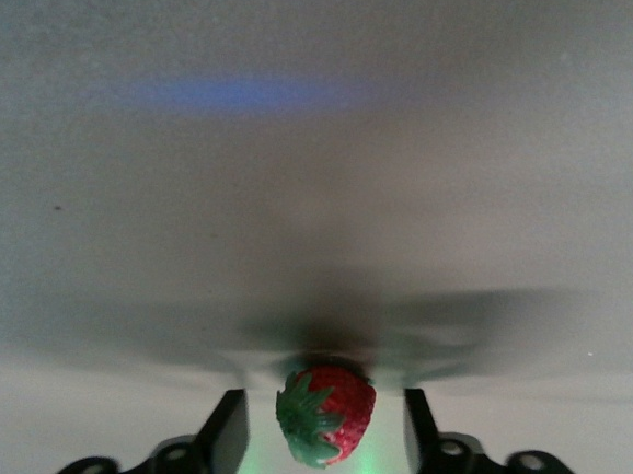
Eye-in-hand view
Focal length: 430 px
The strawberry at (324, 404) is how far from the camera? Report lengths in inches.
5.2 in.
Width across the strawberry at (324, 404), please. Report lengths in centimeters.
3.1 cm.
